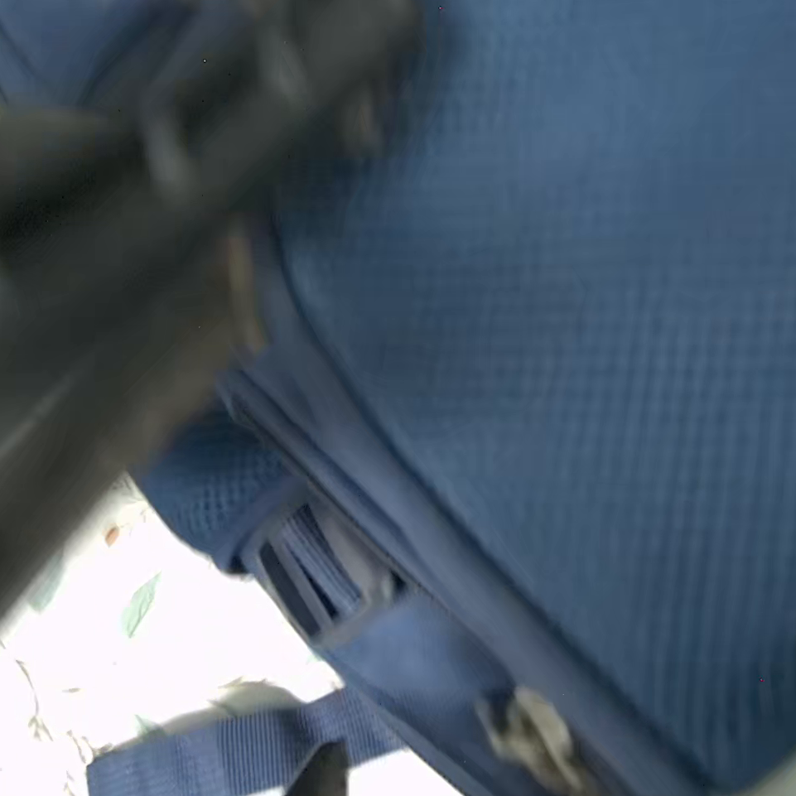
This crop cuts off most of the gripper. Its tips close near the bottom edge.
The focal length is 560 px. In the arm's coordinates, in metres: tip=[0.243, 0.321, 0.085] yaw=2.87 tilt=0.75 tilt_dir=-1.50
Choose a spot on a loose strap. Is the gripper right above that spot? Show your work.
Loose strap: pixel (213, 769)
Going straight down, the gripper lands at: (537, 699)
Offset right in the image ≈ -0.111 m
Offset up in the image ≈ -0.025 m
Image right, in the arm's axes = (cos(yaw), sin(yaw)) = (cos(2.87), sin(2.87)) = (-0.963, 0.268)
Image up, in the arm's axes = (-sin(yaw), cos(yaw)) = (-0.268, -0.963)
Move = offset right · image right + offset up · image up = -0.111 · (-0.963, 0.268) + (-0.025) · (-0.268, -0.963) = (0.114, -0.006) m
New position = tip + move = (0.243, 0.321) + (0.114, -0.006) = (0.357, 0.315) m
Length of the move = √(0.114² + (-0.006)²) = 0.114 m
Lined up (within 0.02 m)? 0.114 ≥ 0.02, so no
